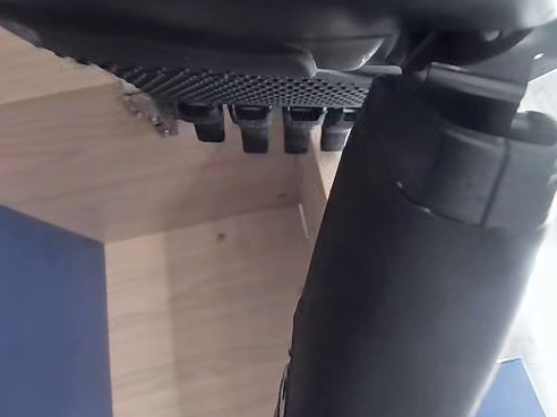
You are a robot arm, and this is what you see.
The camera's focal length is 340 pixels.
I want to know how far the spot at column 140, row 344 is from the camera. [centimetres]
55.0
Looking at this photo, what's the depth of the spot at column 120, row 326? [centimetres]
56.0
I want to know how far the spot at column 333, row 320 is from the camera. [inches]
2.4
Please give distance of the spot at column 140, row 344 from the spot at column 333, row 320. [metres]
0.569
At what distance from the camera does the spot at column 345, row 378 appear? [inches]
2.4
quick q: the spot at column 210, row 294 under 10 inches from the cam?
no
